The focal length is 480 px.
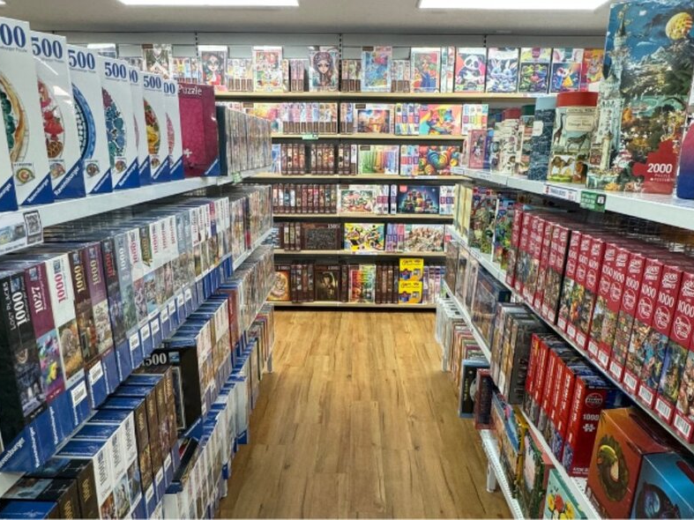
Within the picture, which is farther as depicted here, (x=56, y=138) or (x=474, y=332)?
(x=474, y=332)

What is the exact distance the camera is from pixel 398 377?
3567 millimetres

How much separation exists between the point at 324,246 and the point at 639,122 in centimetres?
389

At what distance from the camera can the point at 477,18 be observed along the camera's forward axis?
4.23 meters

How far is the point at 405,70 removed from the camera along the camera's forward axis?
4604mm

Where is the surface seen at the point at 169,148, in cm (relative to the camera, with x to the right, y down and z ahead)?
(-58, -37, 158)

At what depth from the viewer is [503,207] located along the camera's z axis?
226cm

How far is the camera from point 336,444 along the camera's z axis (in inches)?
107

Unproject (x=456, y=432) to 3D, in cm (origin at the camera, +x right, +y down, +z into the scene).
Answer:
(65, 103, 287)

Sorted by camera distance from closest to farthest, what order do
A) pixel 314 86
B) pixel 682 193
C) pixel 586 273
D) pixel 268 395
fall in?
pixel 682 193, pixel 586 273, pixel 268 395, pixel 314 86

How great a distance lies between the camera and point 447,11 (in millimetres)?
4002

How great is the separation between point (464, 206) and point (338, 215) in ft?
6.89

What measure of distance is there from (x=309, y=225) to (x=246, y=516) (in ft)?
10.3

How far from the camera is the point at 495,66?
455cm

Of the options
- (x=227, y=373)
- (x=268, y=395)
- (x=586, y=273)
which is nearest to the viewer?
(x=586, y=273)

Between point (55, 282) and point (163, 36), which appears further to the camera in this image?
point (163, 36)

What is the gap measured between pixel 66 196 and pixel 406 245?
4122 millimetres

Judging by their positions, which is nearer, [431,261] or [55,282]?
[55,282]

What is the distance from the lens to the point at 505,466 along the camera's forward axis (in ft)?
6.93

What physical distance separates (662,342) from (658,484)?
0.30 metres

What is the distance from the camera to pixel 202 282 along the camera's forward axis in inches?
74.9

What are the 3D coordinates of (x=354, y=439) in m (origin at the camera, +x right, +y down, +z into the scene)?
(0.04, 1.04, 2.78)

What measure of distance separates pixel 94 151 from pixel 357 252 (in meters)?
3.89
